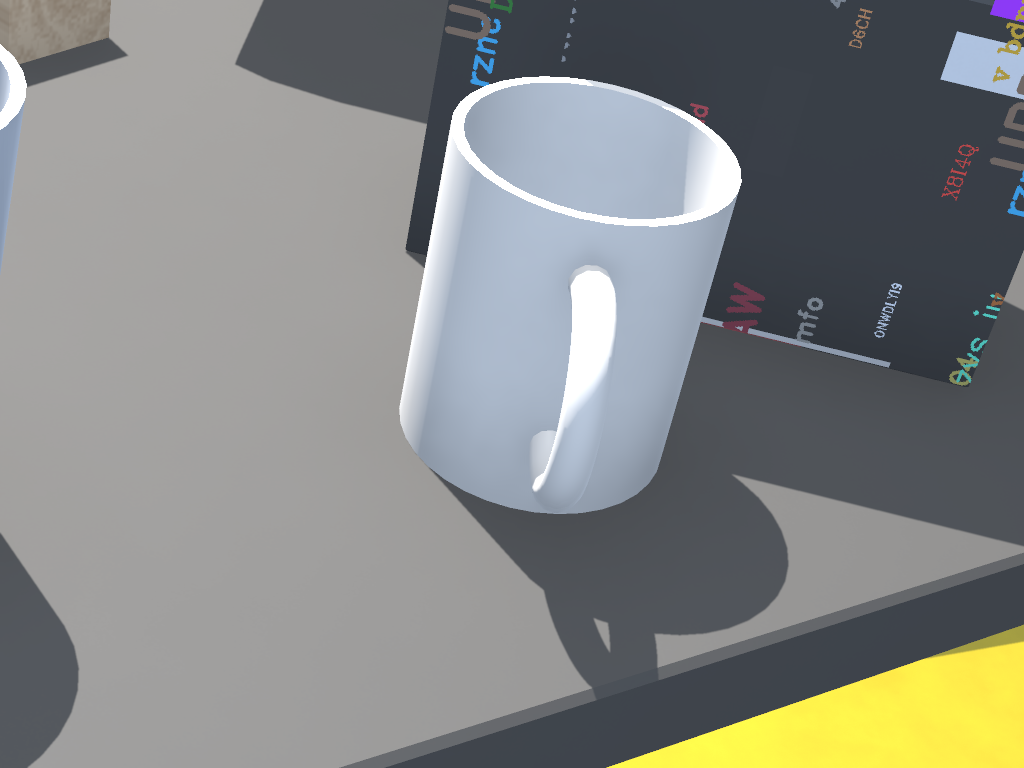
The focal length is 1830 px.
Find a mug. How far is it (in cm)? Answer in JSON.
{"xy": [554, 271], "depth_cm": 41.3}
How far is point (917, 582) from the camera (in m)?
0.458
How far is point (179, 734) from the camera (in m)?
0.375
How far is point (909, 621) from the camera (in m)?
0.462
